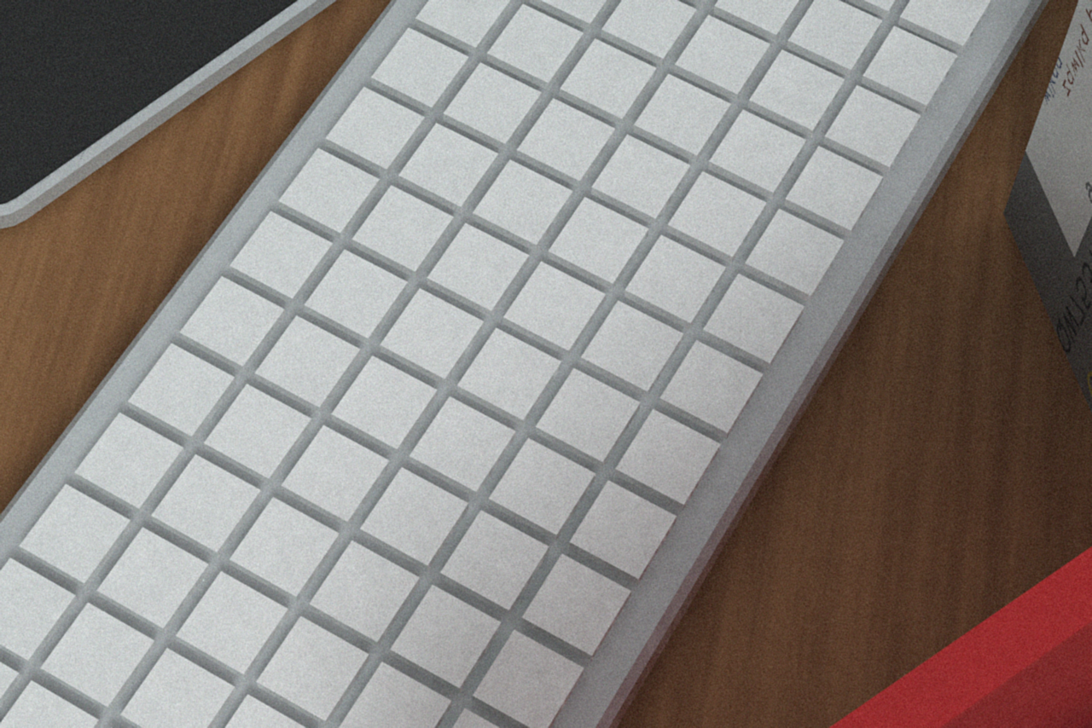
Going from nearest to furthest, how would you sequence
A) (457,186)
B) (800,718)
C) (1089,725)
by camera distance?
(1089,725) → (800,718) → (457,186)

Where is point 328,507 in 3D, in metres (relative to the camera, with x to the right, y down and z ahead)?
(-0.044, 0.029, 0.478)

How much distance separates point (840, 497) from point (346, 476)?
10.5cm

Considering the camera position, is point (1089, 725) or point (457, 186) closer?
point (1089, 725)

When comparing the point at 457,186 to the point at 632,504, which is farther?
the point at 457,186

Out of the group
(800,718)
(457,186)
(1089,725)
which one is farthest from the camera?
(457,186)

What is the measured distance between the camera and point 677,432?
19.17 inches

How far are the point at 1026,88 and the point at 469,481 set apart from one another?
0.170 meters

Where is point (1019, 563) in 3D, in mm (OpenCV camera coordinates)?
(99, 42, 493)

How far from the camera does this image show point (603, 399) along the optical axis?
0.490m

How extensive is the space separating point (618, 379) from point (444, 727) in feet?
0.275

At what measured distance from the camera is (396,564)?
0.472m

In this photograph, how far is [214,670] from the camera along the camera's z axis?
0.464m

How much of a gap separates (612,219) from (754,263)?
1.27 inches

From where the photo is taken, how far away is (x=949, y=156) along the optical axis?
527 mm

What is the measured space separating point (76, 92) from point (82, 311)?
53mm

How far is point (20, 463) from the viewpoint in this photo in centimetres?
50.0

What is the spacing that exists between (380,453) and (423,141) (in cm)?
7.6

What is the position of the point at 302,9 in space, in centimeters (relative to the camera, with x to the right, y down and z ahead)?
(-5.7, -8.3, 54.9)

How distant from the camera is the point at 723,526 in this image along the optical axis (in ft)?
1.580

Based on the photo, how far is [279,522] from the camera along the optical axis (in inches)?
18.75

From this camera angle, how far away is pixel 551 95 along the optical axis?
530 millimetres

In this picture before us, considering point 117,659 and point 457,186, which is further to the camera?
point 457,186
